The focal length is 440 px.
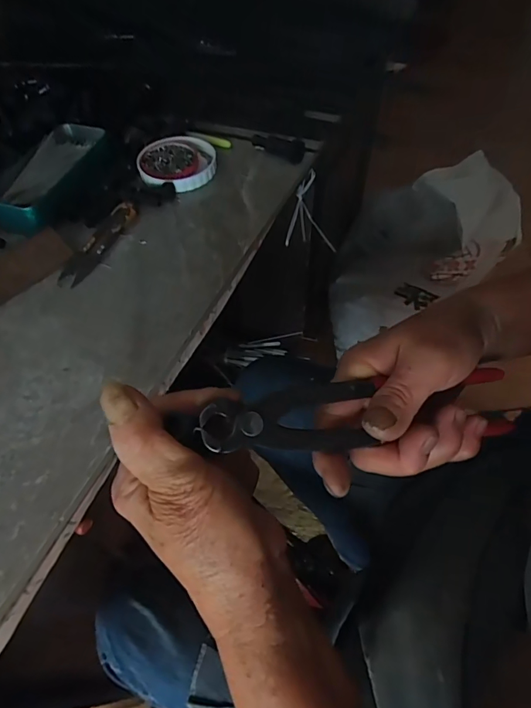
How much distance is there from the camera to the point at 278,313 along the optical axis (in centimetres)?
113.3

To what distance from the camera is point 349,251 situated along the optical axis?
3.860ft

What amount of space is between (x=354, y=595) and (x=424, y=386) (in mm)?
291

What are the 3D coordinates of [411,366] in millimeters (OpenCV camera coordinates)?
(79, 7, 241)

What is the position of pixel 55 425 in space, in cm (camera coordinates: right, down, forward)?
(-15.8, 5.4, 33.6)

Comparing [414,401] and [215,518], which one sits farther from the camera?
[414,401]

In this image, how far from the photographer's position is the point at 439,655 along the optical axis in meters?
0.305

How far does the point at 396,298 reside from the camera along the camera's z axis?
1.022 meters

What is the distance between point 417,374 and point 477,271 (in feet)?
2.434

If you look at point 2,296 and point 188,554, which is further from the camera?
point 2,296

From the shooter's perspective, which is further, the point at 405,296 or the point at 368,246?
the point at 368,246

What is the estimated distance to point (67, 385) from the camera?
0.357 m

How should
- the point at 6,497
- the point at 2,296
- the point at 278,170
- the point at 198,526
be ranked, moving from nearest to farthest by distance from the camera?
the point at 198,526 → the point at 6,497 → the point at 2,296 → the point at 278,170

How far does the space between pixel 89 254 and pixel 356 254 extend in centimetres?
86.8

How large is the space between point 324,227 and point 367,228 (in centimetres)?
10.5

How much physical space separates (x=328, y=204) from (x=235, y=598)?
0.995 m

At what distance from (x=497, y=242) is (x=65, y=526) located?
2.936ft

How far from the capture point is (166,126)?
567 millimetres

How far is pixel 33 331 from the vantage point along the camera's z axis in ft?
1.273

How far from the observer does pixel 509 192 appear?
85.5 cm

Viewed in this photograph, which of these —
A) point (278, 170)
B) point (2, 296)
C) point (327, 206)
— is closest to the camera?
point (2, 296)

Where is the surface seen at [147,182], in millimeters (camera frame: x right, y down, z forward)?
(-133, -194, 502)

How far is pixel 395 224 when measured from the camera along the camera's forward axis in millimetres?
1094
